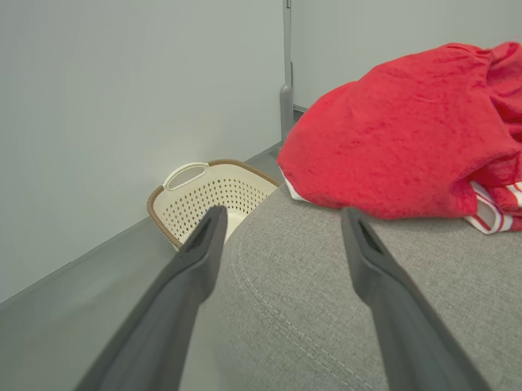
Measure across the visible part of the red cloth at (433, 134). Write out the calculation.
Real size ≈ 14.4 cm
Edges: (393, 60), (475, 213)
Apparent size = √((475 - 393)² + (213 - 60)²) = 174 px
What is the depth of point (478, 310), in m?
0.17
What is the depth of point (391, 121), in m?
0.23
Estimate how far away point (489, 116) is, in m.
0.20
